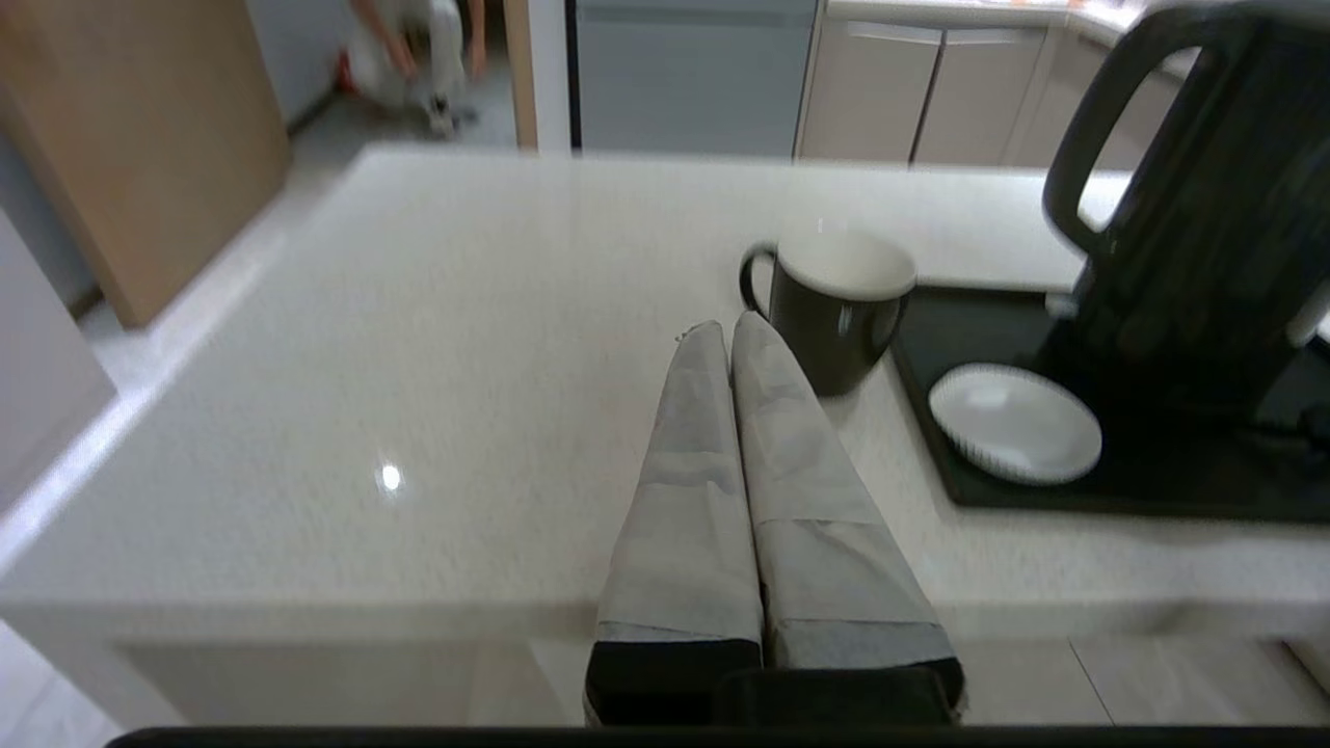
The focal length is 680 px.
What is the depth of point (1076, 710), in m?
1.106
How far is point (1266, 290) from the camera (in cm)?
40.6
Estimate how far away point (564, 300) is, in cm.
56.3
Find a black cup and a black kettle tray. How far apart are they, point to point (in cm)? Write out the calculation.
Black cup: pixel (834, 308), depth ≈ 41.1 cm
Black kettle tray: pixel (977, 332), depth ≈ 54.0 cm
Difference in the image plane ≈ 14.9 cm
Depth difference = 54.0 - 41.1 = 12.9 cm
Total distance = sqrt(difference in the image plane^2 + depth difference^2) = sqrt(14.9^2 + 12.9^2) = 19.7 cm
